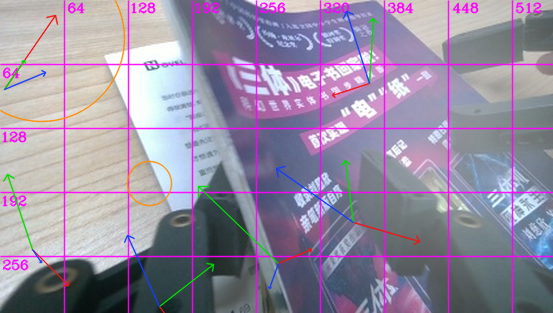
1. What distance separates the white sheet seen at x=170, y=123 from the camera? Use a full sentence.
The range from the camera to the white sheet seen at x=170, y=123 is 12.6 centimeters.
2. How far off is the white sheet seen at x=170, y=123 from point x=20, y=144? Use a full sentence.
The Euclidean distance from point x=20, y=144 to the white sheet seen at x=170, y=123 measures 5.6 centimeters.
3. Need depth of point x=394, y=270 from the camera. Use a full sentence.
Point x=394, y=270 appears at a camera distance of 7.4 centimeters.
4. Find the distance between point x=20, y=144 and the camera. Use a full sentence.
Along the camera's viewing axis, point x=20, y=144 is 11.0 centimeters out.
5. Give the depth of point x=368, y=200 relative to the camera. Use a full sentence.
The camera sees point x=368, y=200 at a depth of 8.8 centimeters.
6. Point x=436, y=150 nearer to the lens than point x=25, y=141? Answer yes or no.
No.
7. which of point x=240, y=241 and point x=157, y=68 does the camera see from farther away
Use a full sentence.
Between point x=240, y=241 and point x=157, y=68, the greater distance from the camera belongs to point x=157, y=68.
